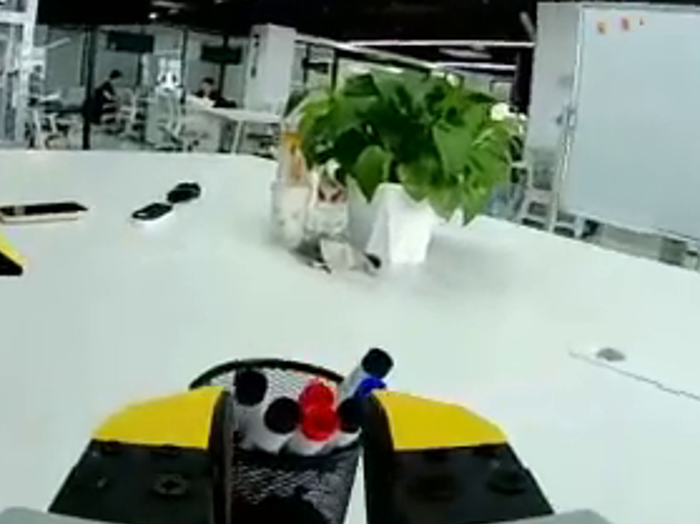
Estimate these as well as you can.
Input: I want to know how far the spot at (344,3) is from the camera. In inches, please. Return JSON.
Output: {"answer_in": 202.1}
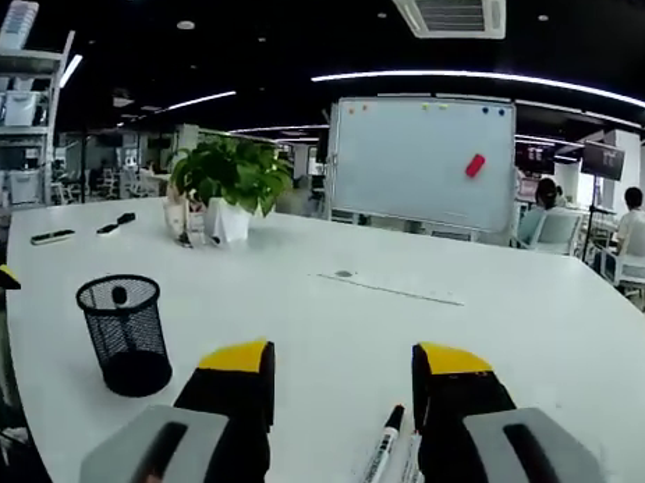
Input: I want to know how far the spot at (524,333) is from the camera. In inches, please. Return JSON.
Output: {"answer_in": 14.3}
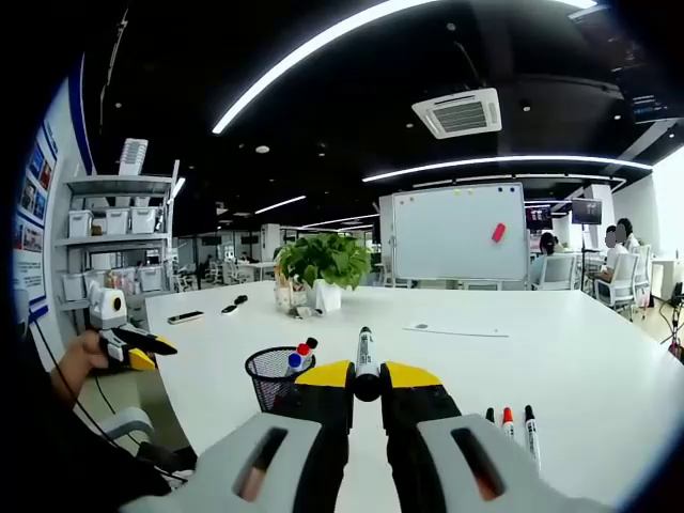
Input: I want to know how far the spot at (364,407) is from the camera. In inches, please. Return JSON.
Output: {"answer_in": 11.0}
